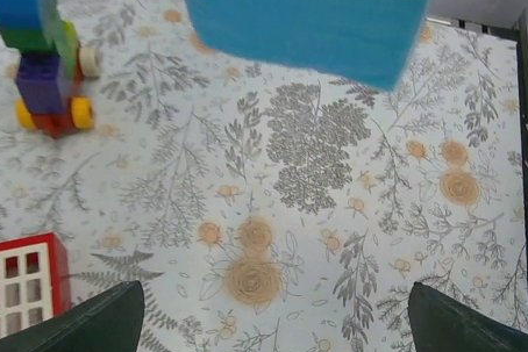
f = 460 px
From the camera's perspective, if the gripper moves sideways to knock the multicoloured toy-brick car at (x=52, y=66) aside, is the gripper side closest to the multicoloured toy-brick car at (x=52, y=66) its left or right? left
Which of the red toy block at (x=16, y=280) or the multicoloured toy-brick car at (x=52, y=66) has the larger y coordinate if y increases downward in the image? the red toy block
